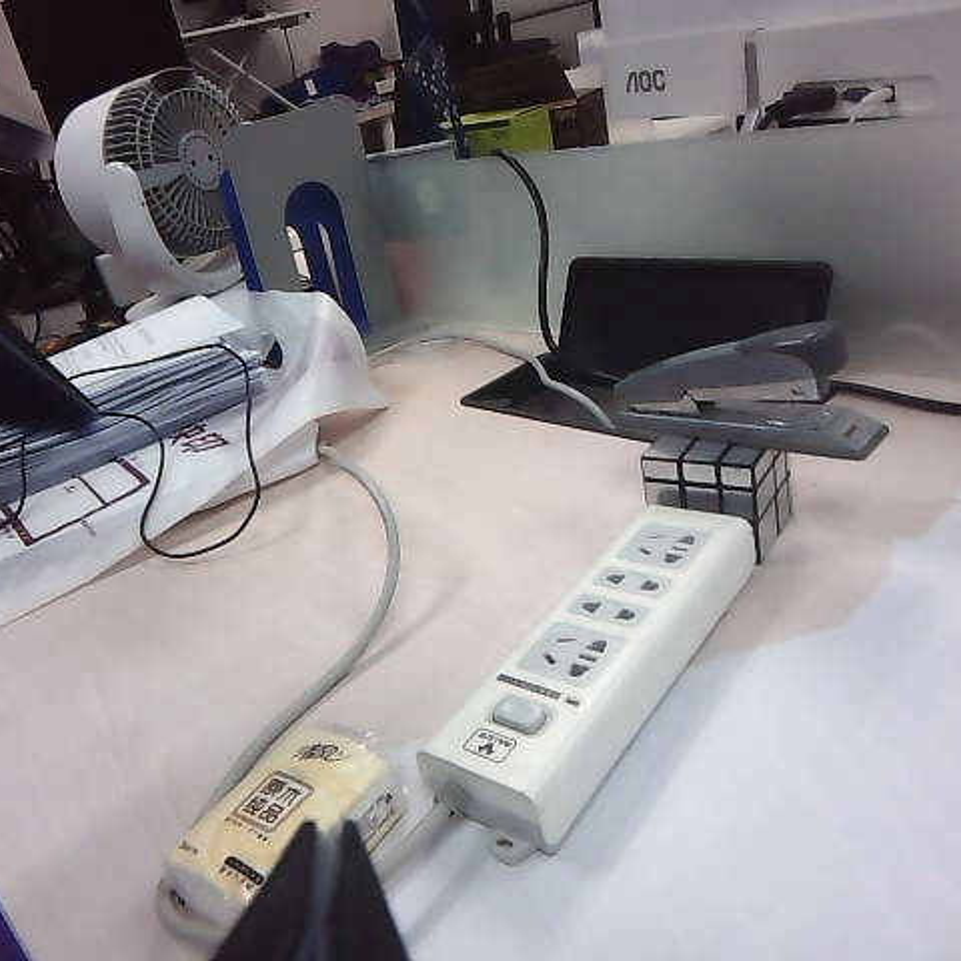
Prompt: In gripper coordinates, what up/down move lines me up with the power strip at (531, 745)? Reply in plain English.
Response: The gripper should go 7.0 inches down.

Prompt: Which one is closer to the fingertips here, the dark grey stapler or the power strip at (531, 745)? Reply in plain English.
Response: the power strip

